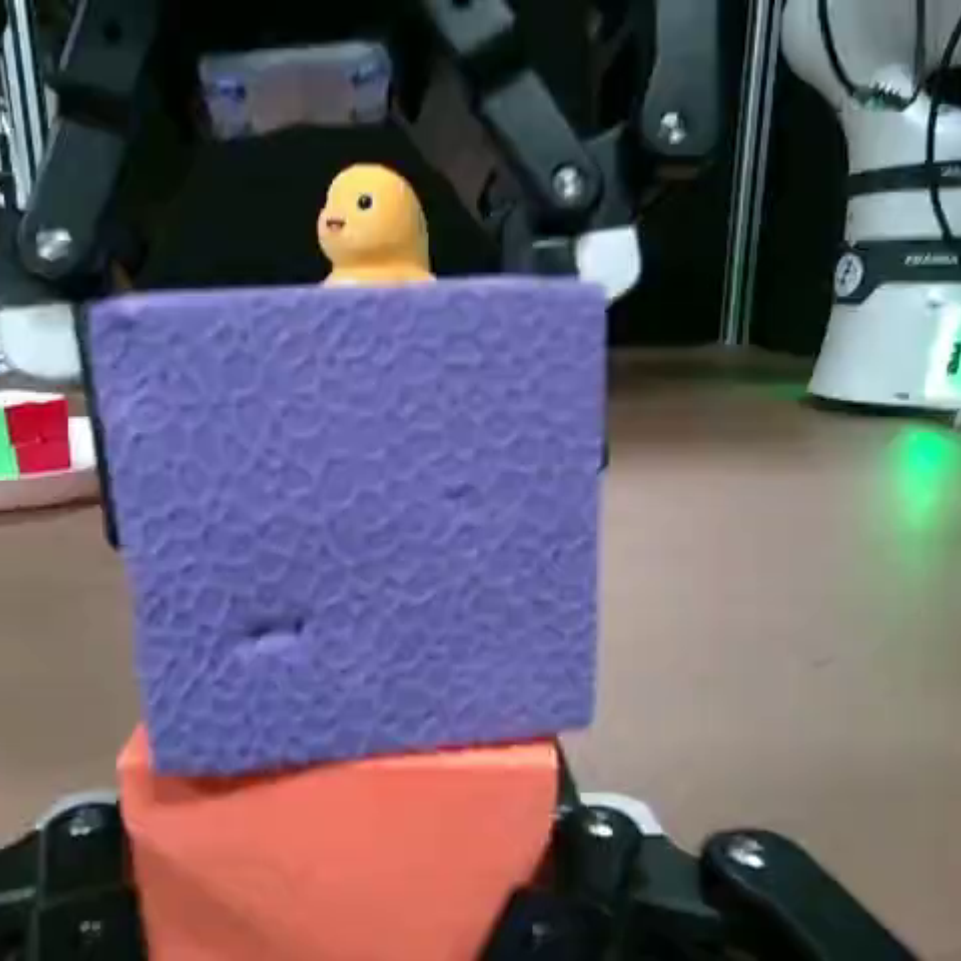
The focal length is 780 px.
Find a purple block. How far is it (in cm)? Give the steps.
Position in the image: (353, 471)
Opposite edges: (120, 537), (596, 514)
Span in the image = √((596 − 120)² + (537 − 514)²) = 477 px
Physical span ≈ 5.3 cm
Depth = focal length × physical span / span in the image = 780 × 5.3 / 477 = 8.7 cm
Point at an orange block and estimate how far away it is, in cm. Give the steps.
Position in the image: (385, 859)
Opposite edges: (131, 843), (545, 843)
Span in the image = 545 − 131 = 414 px
Physical span ≈ 5.3 cm
Depth = focal length × physical span / span in the image = 780 × 5.3 / 414 = 10.0 cm
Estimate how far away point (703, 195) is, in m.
1.28
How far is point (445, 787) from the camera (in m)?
0.10
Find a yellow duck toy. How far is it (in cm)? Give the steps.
Position in the image: (371, 229)
Opposite edges: (320, 230), (423, 219)
Span in the image = √((423 − 320)² + (230 − 219)²) = 104 px
Physical span ≈ 11.1 cm
Depth = focal length × physical span / span in the image = 780 × 11.1 / 104 = 83.2 cm
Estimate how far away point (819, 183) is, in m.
1.14
